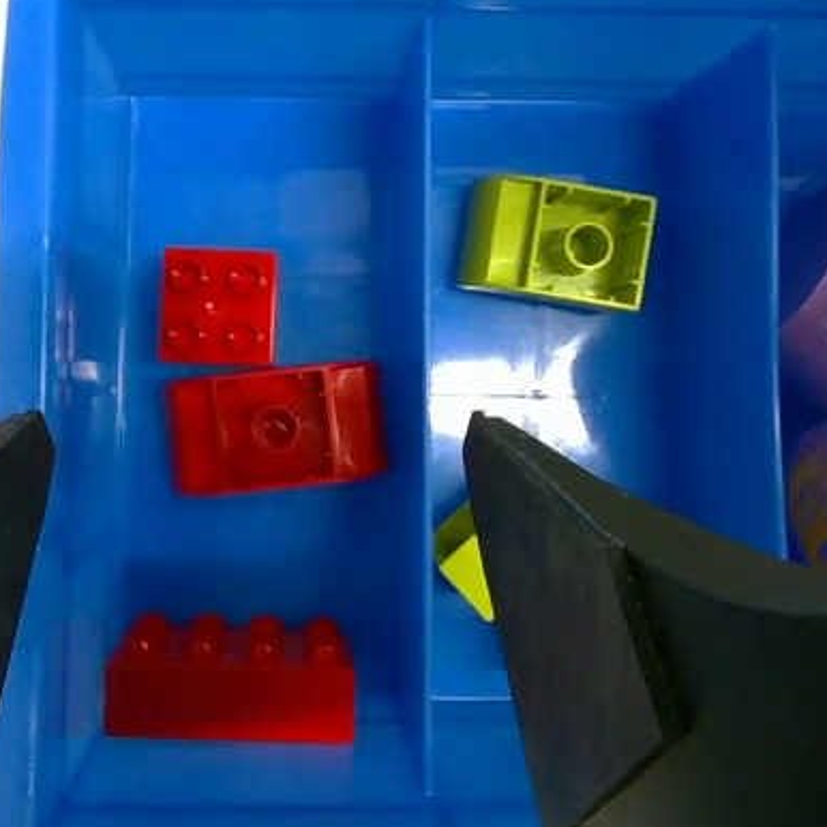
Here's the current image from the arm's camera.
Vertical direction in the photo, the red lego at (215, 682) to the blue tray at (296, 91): up.
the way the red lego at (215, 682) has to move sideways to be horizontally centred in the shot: right.
